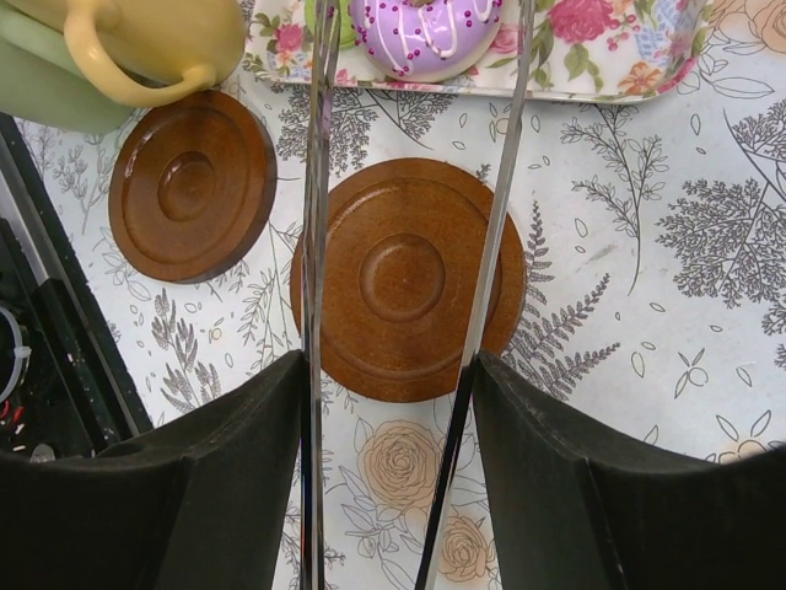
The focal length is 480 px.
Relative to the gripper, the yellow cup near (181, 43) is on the left.
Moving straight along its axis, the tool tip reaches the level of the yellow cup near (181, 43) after 165 millimetres.
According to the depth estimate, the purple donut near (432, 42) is 197 millimetres from the camera.
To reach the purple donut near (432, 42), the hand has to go right.
